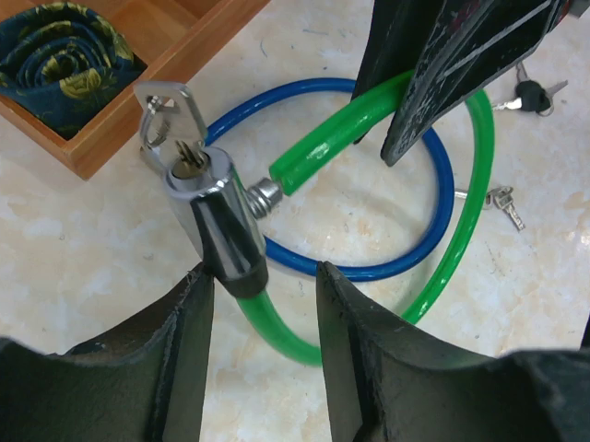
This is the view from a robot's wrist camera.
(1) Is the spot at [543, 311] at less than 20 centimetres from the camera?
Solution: No.
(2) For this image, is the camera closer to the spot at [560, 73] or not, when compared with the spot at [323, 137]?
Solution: No.
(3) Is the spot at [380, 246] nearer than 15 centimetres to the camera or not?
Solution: No.
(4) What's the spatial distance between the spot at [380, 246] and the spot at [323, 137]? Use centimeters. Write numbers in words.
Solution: Twenty-one centimetres.
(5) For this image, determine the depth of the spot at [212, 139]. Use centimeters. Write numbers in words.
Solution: Thirty-one centimetres.
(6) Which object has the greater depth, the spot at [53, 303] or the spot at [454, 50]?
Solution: The spot at [53, 303].
